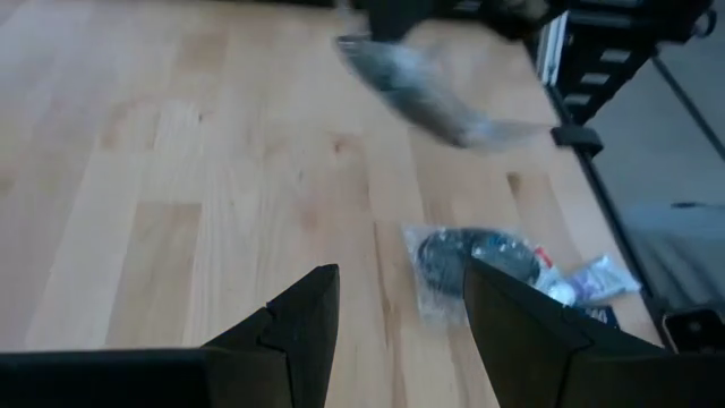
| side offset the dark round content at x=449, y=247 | Right by 56mm |
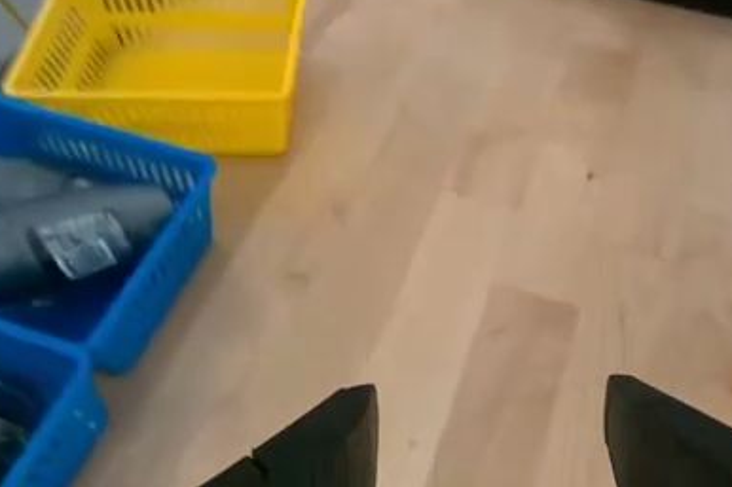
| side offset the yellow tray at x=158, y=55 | Left by 196mm |
